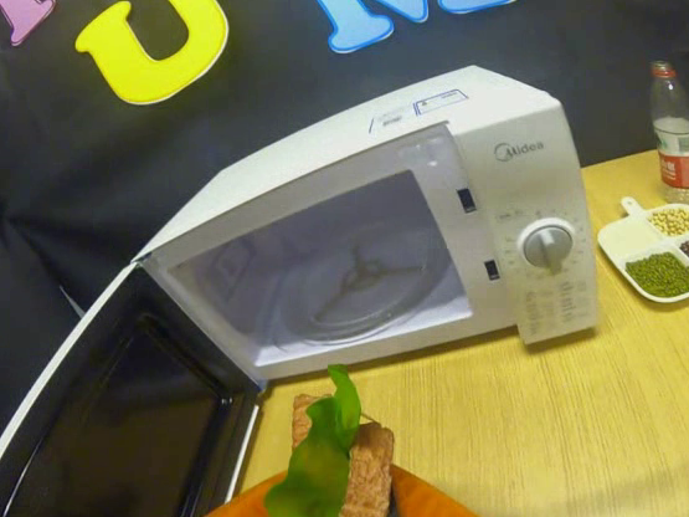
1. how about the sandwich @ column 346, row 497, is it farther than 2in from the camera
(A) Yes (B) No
(A)
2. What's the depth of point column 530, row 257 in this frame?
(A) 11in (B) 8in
(A)
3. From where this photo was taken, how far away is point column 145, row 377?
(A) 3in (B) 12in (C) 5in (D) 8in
(B)
